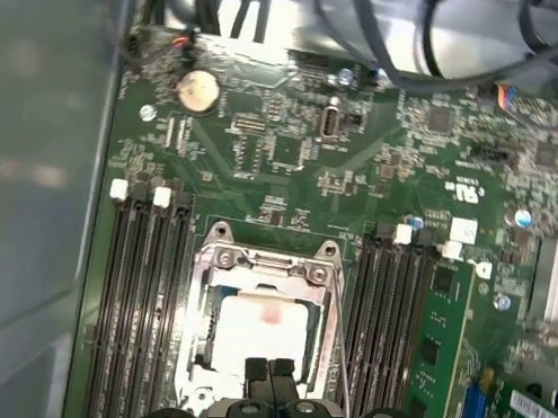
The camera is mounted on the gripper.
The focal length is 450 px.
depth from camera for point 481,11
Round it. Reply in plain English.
Looks like 10 inches.

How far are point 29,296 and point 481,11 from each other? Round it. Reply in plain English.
Around 10 inches.

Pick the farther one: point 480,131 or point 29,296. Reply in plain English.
Farther: point 480,131

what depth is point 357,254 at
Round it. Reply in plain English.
Depth: 9 inches.

